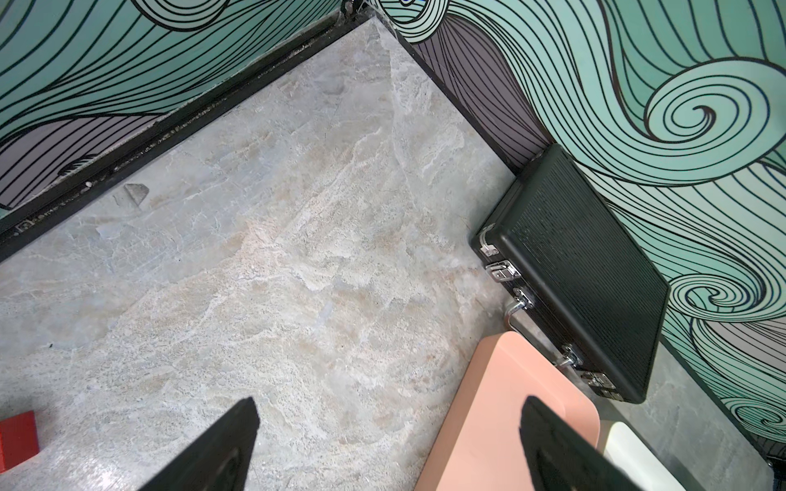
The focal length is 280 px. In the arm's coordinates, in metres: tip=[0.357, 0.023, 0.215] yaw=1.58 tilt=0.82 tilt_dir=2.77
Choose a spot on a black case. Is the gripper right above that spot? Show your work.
Black case: pixel (552, 244)
Where the gripper would land: (312, 358)
Error right in the image ≈ 0.289 m
Error up in the image ≈ 0.126 m
Image right, in the arm's axes = (cos(yaw), sin(yaw)) = (cos(1.58), sin(1.58)) = (-0.009, 1.000)
Image up, in the arm's axes = (-sin(yaw), cos(yaw)) = (-1.000, -0.009)
Move = error right × image right + error up × image up = 0.289 × (-0.009, 1.000) + 0.126 × (-1.000, -0.009) = (-0.129, 0.288) m
Goal = tip + move = (0.357, 0.023) + (-0.129, 0.288) = (0.228, 0.311) m
Distance to move = √((-0.129)² + 0.288²) = 0.316 m
Lined up (within 0.02 m)? 0.316 ≥ 0.02, so no
